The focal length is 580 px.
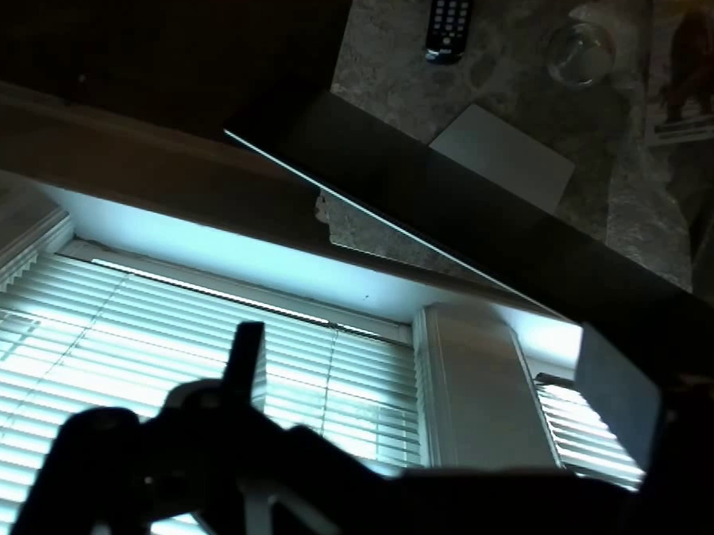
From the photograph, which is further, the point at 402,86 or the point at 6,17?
the point at 6,17

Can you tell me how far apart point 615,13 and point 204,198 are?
28.99 inches

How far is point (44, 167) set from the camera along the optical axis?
3.436 feet

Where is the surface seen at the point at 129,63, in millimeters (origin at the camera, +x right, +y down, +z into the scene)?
(-523, -469, 1306)

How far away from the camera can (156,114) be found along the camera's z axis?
4.468ft

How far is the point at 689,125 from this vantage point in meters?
0.768

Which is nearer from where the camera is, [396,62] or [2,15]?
[396,62]

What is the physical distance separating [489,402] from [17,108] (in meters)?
1.212

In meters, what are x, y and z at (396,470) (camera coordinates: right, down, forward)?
(0.045, 0.237, 0.685)

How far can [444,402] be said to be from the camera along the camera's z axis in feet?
2.500

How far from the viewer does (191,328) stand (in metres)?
0.790

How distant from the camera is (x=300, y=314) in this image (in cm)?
90.3

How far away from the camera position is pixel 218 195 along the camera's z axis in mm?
1135

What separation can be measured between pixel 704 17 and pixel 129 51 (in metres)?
1.107

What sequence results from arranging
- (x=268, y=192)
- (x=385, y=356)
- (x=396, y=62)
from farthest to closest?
1. (x=268, y=192)
2. (x=385, y=356)
3. (x=396, y=62)

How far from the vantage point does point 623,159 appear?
2.625 ft

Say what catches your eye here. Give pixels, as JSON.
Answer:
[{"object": "television", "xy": [480, 209]}]

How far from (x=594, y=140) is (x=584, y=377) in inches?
27.93
